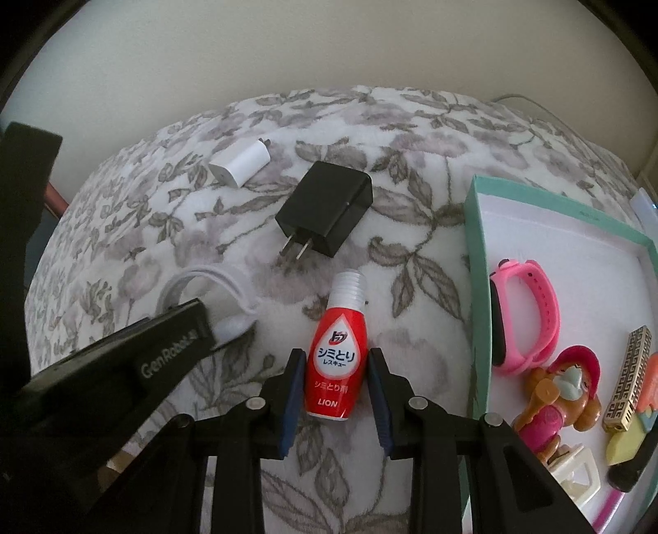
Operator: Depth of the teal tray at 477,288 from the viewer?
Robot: approx. 116 millimetres
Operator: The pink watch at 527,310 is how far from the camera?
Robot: approx. 115 millimetres
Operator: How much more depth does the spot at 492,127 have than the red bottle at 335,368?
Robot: approx. 88 millimetres
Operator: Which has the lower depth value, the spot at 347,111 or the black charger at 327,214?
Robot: the black charger at 327,214
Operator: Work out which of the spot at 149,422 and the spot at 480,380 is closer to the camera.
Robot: the spot at 480,380
